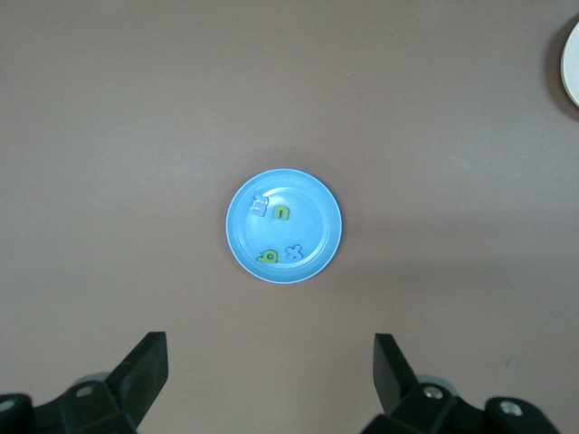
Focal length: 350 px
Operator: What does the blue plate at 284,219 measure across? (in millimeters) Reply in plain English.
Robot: The blue plate at 284,219 has a width of 199 millimeters.
